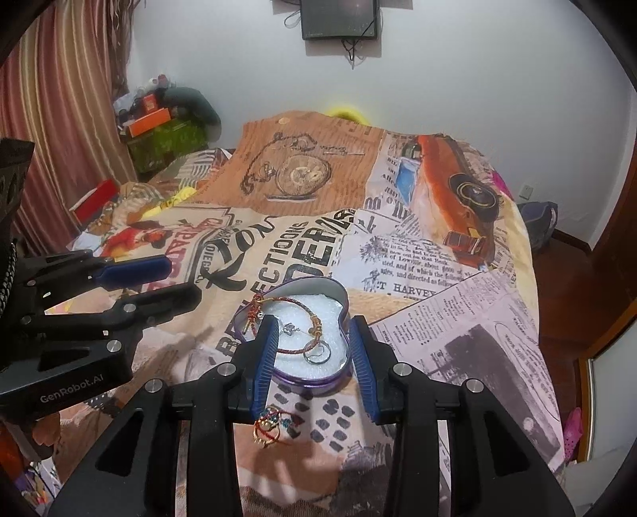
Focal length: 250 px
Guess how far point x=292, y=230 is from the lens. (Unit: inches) 12.6 inches
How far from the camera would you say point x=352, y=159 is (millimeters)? 537 millimeters
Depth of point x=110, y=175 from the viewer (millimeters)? 1253 millimeters
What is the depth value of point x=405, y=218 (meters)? 0.406 meters
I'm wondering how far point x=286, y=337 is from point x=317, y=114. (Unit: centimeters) 73.4 centimeters
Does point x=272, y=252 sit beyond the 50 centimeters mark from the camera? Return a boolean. false
